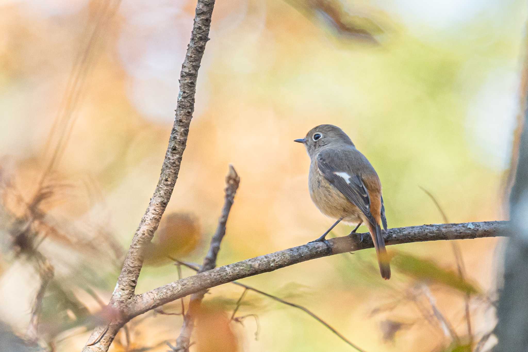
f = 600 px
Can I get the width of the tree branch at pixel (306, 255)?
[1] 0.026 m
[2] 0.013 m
[2]
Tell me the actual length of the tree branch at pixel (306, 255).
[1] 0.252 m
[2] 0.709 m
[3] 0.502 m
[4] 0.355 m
[4]
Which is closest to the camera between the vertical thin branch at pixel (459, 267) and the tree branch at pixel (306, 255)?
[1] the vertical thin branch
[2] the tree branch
[1]
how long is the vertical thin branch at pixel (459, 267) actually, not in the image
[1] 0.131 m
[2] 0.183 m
[1]
